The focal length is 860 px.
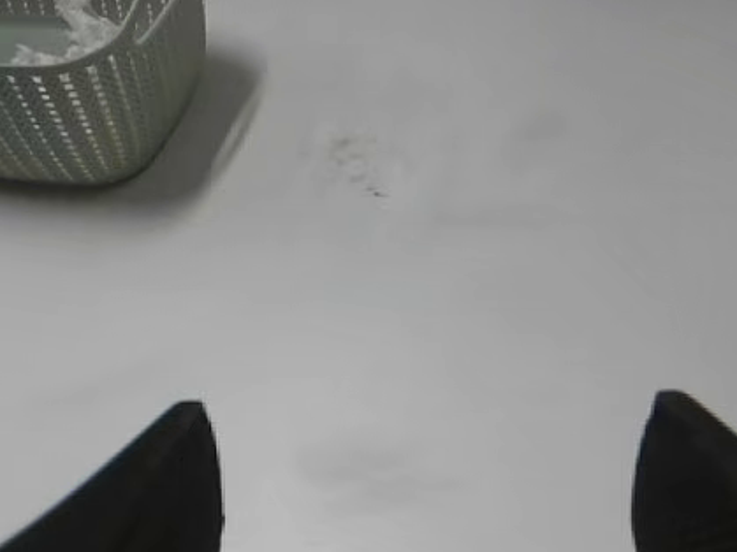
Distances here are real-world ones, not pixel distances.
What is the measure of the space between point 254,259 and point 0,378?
123 mm

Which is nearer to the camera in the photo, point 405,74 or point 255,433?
point 255,433

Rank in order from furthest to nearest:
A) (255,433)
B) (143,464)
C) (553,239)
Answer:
(553,239)
(255,433)
(143,464)

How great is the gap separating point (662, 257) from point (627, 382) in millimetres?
76

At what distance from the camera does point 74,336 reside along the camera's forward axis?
411 millimetres

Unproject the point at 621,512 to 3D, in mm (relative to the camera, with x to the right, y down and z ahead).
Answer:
(100, 93, 333)

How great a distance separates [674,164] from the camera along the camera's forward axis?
17.69 inches

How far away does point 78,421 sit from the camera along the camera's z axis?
1.254 ft

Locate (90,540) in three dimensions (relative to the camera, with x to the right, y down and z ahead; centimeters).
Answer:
(-2.7, 2.6, 8.6)

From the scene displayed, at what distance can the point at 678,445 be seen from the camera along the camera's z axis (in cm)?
10.0

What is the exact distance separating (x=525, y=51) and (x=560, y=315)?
0.645 ft

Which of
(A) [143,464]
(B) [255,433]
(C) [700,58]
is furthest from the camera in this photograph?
(C) [700,58]

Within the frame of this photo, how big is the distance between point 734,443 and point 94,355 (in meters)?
0.348

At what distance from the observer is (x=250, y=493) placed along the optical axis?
0.353 m

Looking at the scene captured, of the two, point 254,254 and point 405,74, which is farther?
point 405,74

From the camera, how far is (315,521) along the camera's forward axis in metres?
0.343

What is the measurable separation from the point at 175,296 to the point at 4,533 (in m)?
0.125

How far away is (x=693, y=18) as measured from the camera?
52.5cm

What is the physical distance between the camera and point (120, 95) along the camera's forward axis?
42.2cm

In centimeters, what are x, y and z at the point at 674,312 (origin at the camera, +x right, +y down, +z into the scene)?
(14.2, 1.7, 39.0)

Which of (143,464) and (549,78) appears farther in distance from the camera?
(549,78)

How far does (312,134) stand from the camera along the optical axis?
0.486 meters

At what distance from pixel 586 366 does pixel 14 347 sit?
0.259 meters
